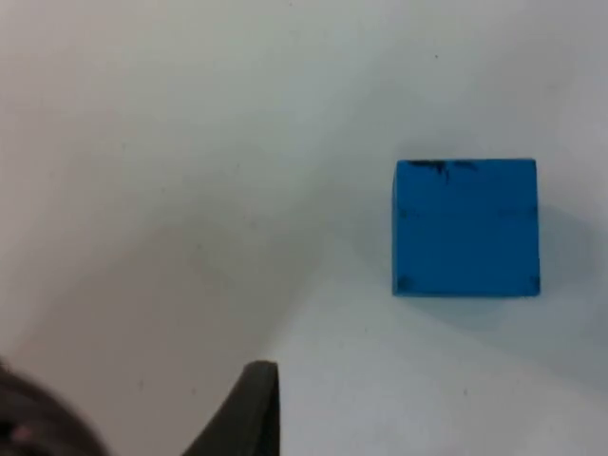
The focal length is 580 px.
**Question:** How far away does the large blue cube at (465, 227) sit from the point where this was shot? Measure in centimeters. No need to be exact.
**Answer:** Close to 21 cm.

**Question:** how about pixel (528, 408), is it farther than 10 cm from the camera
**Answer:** Yes.

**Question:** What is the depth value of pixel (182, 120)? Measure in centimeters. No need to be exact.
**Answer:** That's 28 cm.

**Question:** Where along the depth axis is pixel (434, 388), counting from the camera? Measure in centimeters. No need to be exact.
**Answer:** Roughly 25 cm.

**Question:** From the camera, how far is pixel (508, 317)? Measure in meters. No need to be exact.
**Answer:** Its depth is about 0.25 m.

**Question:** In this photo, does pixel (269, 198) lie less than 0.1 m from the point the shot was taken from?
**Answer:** No.

